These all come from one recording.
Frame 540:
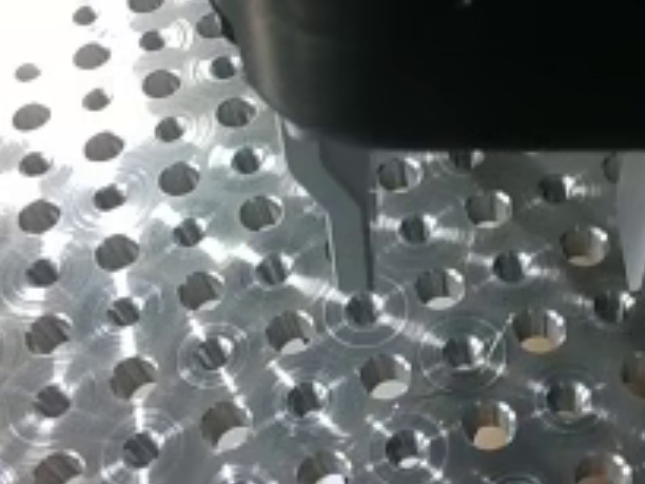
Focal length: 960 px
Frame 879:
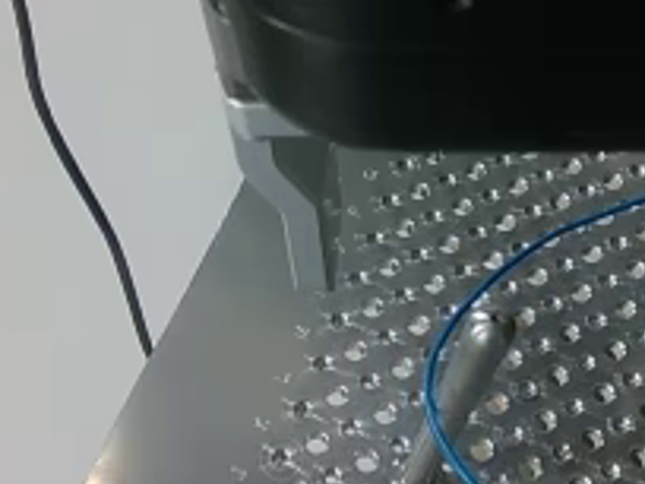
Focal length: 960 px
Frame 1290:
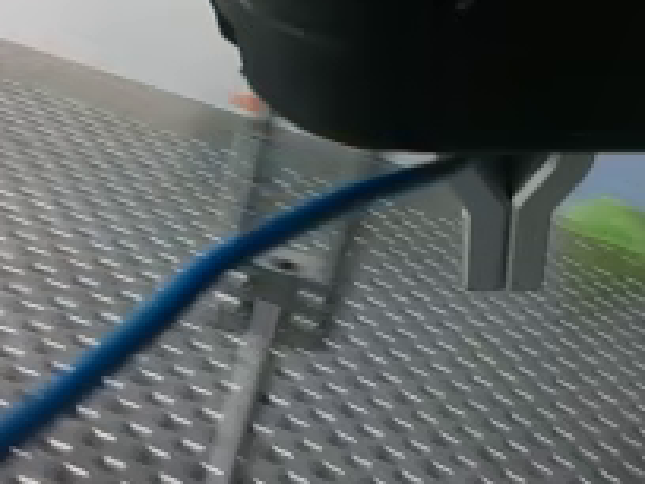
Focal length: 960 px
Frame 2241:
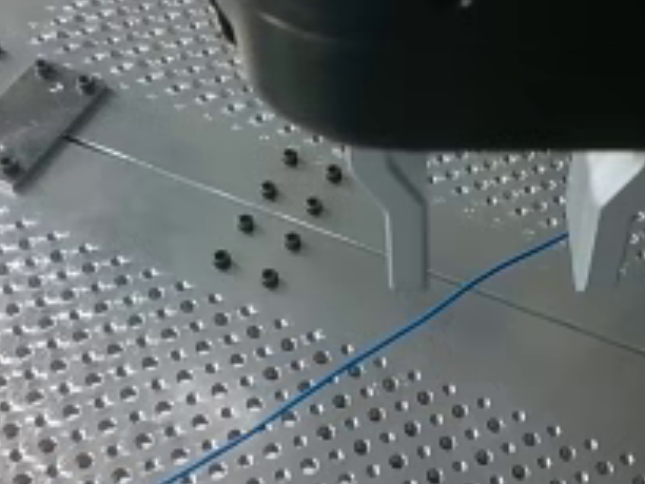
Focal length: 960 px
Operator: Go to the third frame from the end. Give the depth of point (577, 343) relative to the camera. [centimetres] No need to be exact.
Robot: 39cm
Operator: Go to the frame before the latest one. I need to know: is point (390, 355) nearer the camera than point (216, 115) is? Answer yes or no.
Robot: yes
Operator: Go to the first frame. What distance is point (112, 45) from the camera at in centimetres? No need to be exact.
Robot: 23cm
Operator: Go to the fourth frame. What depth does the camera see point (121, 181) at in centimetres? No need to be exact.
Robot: 59cm
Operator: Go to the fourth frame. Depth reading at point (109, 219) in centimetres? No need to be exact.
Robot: 57cm
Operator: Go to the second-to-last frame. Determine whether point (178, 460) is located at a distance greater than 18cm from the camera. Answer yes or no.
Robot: yes
